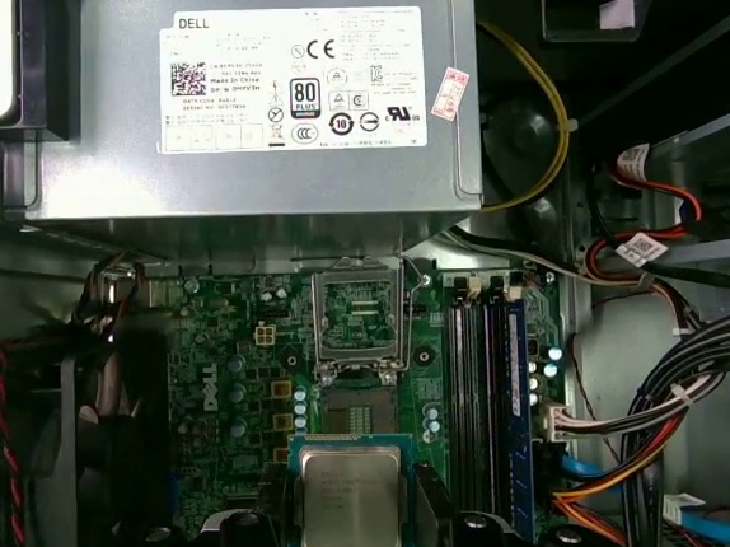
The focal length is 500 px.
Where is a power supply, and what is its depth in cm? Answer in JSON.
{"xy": [235, 101], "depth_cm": 14.7}
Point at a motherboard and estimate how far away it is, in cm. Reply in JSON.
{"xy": [235, 380], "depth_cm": 28.5}
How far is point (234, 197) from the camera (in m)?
0.15
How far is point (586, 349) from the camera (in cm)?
30.2
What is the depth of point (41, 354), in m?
0.15
